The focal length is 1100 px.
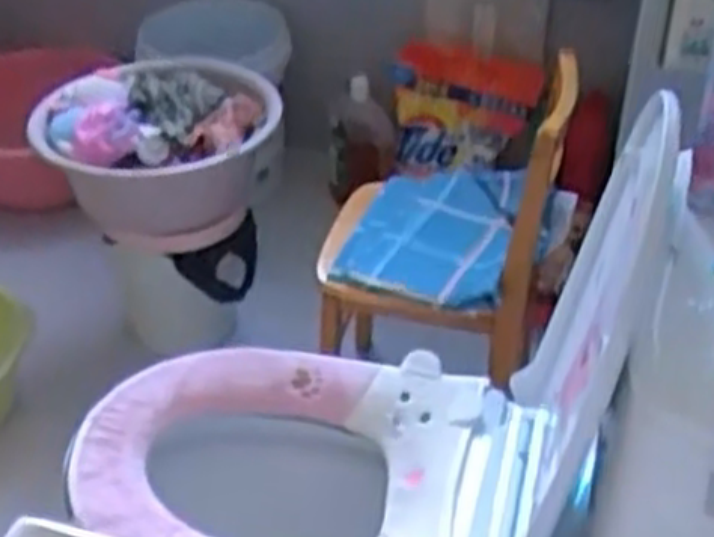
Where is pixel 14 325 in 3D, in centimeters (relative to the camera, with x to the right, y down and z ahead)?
(-57.4, 9.5, 180.4)

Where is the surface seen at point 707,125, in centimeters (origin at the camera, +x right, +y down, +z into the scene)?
(28.1, -11.5, 90.6)

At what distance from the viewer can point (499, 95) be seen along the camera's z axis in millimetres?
2200

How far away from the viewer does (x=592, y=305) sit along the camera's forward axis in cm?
110.8

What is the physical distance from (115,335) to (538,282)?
0.76m

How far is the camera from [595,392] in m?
1.05

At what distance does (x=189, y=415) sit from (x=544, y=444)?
0.40 metres

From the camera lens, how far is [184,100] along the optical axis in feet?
6.16

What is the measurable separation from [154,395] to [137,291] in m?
0.65

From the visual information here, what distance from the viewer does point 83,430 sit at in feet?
3.97

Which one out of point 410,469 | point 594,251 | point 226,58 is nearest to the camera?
point 594,251

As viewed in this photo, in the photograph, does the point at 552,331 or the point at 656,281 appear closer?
the point at 656,281

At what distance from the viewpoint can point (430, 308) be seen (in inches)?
60.97

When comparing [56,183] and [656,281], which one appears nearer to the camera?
[656,281]

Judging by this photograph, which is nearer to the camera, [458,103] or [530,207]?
[530,207]

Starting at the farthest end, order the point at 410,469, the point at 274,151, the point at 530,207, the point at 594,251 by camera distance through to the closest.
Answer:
the point at 274,151 → the point at 530,207 → the point at 410,469 → the point at 594,251

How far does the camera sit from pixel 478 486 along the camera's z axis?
4.048 feet

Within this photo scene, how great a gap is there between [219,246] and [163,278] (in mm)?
118

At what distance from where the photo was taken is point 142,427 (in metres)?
1.25

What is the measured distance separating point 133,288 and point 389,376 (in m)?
0.76

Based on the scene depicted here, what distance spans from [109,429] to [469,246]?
0.72 meters

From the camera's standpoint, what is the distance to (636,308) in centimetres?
99.2

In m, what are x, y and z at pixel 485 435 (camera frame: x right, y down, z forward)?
(0.141, 0.183, 1.232)
